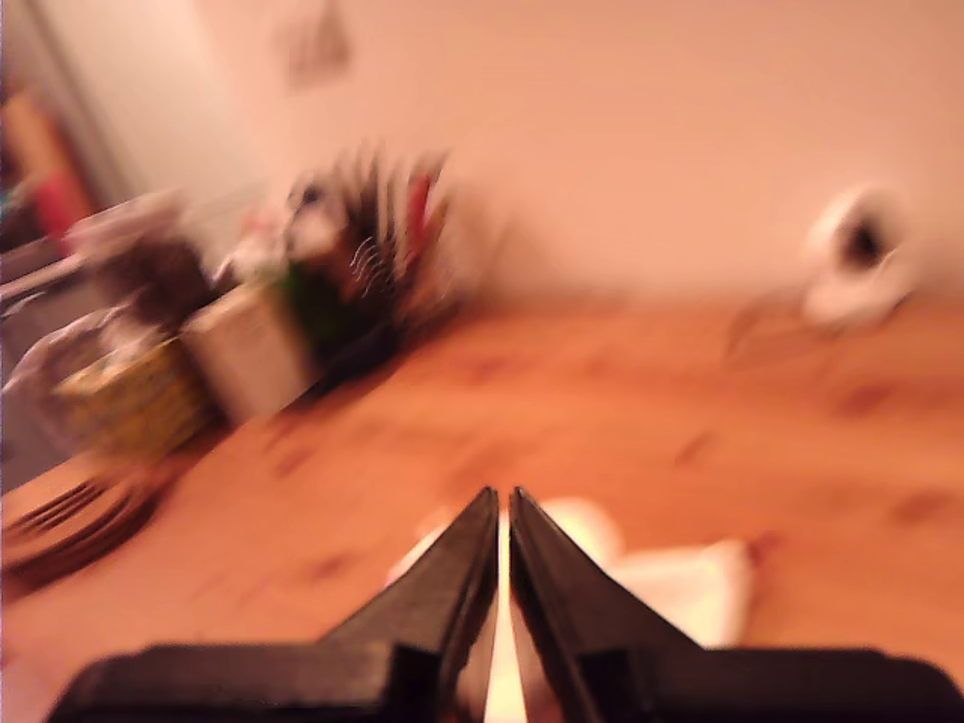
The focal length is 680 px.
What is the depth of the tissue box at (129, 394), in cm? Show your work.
True size ≈ 13.9 cm
Opposite edges: (110, 359), (162, 454)
Size in pixels = √((162 − 110)² + (454 − 359)²) = 108 px
Distance from the camera = focal length × true size / size in pixels = 680 × 13.9 / 108 = 87.5 cm
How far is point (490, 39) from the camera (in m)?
0.850
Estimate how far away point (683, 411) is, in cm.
62.6
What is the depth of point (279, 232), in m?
1.022
